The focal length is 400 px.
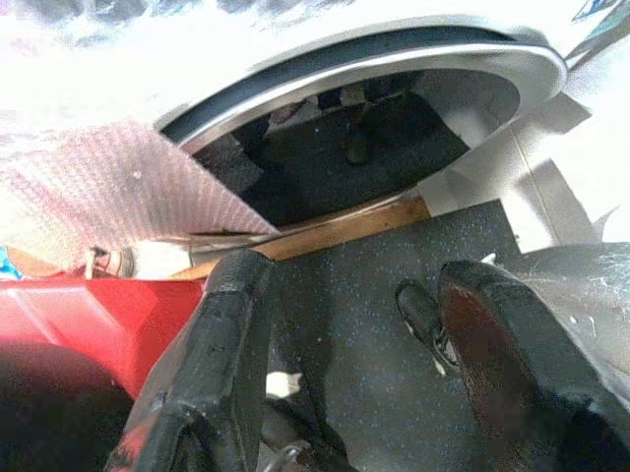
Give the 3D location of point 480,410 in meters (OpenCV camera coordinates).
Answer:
(0.035, 0.037, 0.084)

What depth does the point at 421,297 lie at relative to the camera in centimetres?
71.5

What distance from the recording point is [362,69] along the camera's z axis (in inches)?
10.13

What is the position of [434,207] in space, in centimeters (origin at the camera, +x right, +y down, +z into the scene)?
(24.5, -5.6, 83.4)

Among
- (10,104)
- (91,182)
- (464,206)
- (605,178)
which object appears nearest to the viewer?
(10,104)

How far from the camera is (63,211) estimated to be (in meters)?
0.312

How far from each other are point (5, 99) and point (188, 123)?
9.8 centimetres

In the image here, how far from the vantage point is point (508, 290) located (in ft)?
0.243

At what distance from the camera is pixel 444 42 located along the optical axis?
0.262 meters

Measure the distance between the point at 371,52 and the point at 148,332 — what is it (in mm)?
250

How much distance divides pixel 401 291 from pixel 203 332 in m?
0.700

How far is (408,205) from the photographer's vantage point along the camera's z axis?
783 millimetres

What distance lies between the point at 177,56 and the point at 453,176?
745 mm

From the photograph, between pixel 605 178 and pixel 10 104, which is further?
pixel 605 178

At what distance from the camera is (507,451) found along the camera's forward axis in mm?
72

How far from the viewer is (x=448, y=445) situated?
70.0cm

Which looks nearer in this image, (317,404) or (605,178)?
(605,178)

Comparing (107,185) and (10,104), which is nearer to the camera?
(10,104)

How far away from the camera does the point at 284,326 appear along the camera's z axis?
2.369 ft

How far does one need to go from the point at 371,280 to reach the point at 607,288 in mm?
547

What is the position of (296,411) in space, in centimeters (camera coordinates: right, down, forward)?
(-3.6, 31.0, 69.5)

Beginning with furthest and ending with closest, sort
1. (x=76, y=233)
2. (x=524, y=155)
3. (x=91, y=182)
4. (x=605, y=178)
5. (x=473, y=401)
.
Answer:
1. (x=524, y=155)
2. (x=605, y=178)
3. (x=76, y=233)
4. (x=91, y=182)
5. (x=473, y=401)
